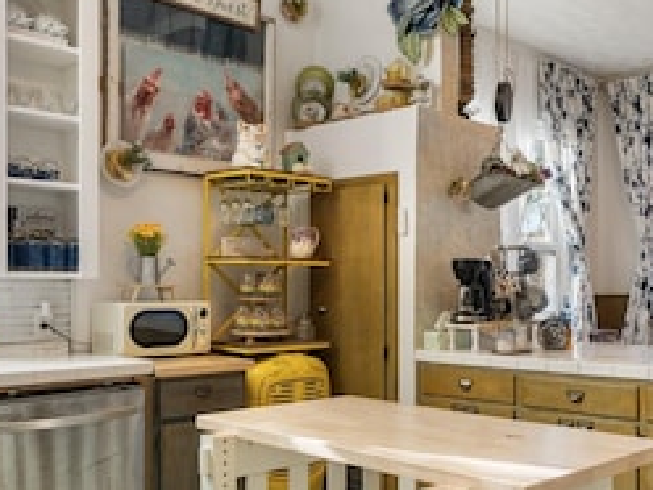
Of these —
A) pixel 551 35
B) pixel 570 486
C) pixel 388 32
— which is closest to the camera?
pixel 570 486

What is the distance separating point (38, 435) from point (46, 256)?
847mm

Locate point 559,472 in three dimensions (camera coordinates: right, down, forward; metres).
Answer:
(0.50, 0.49, 1.63)

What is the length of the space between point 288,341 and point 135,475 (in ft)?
3.69

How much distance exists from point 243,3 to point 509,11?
1969 millimetres

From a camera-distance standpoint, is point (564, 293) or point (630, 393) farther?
point (564, 293)

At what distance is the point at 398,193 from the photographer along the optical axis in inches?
152

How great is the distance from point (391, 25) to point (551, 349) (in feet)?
6.33

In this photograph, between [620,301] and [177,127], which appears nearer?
[177,127]

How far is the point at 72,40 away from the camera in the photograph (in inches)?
146

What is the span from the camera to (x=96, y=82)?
3736mm

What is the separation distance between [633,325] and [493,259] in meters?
2.87

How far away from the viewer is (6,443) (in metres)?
2.90

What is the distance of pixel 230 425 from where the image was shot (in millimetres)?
2309

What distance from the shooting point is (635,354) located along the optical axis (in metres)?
3.27

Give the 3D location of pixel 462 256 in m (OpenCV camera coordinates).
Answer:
(0.69, 0.07, 3.98)

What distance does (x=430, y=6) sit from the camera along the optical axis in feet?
13.1

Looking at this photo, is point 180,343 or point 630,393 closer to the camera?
point 630,393

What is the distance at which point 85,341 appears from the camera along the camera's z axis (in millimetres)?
3785

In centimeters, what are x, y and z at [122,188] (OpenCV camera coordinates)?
(-94, -25, 399)

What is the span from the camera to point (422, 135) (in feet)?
12.5

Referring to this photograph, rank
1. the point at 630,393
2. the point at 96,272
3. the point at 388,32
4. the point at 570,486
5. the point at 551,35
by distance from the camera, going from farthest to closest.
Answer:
1. the point at 551,35
2. the point at 388,32
3. the point at 96,272
4. the point at 630,393
5. the point at 570,486

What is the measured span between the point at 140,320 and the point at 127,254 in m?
0.52
